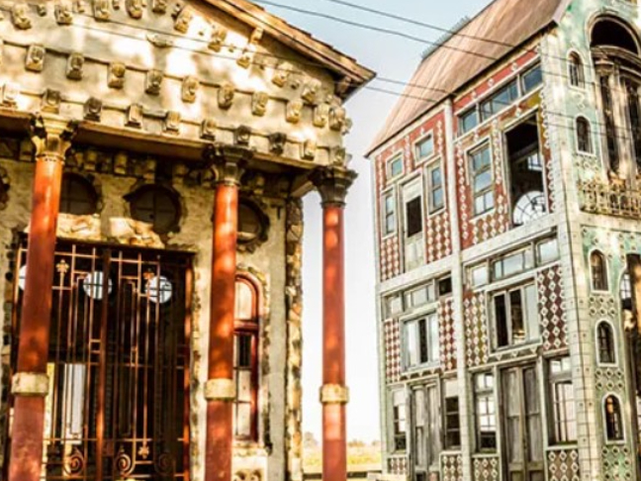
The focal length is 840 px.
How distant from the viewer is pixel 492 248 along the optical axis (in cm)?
2193

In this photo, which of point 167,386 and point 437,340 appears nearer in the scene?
point 167,386

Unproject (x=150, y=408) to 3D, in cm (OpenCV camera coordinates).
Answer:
(-272, 270, 1375)

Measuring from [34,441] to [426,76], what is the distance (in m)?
20.8

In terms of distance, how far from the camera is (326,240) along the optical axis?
13.9 meters

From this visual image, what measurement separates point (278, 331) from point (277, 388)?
972 mm

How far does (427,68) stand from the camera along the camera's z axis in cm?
2934

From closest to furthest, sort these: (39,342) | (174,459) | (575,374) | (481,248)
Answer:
(39,342)
(174,459)
(575,374)
(481,248)

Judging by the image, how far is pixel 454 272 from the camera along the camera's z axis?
23.3 meters

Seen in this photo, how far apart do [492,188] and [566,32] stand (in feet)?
14.4

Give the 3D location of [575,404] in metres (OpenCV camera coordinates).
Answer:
(5.71, 3.67, 18.56)

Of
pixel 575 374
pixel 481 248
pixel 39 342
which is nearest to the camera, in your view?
pixel 39 342

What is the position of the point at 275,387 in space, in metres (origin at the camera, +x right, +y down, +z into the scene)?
(-0.75, 2.46, 14.17)

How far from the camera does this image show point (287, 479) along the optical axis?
1379 cm

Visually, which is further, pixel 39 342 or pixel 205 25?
pixel 205 25

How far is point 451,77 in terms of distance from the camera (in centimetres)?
2533

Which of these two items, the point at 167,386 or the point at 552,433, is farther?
the point at 552,433

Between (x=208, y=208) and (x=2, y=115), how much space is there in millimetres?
3706

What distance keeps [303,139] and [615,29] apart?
1235 cm

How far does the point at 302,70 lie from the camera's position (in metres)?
14.5

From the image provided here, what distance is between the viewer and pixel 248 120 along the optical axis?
13707 mm

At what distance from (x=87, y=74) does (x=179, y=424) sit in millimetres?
5582

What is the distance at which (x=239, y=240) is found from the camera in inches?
569
